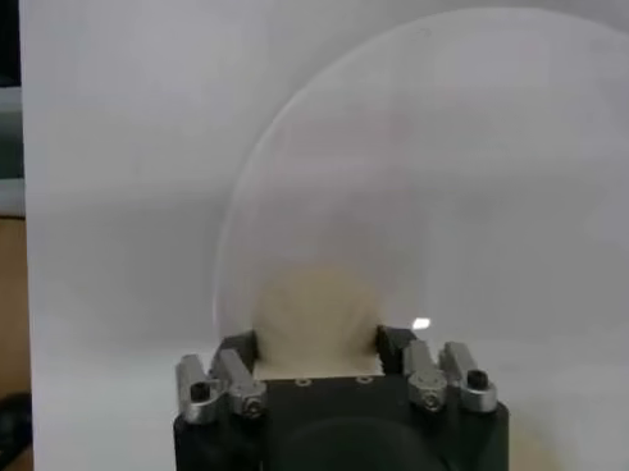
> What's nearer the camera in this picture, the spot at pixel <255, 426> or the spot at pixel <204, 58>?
The spot at pixel <255, 426>
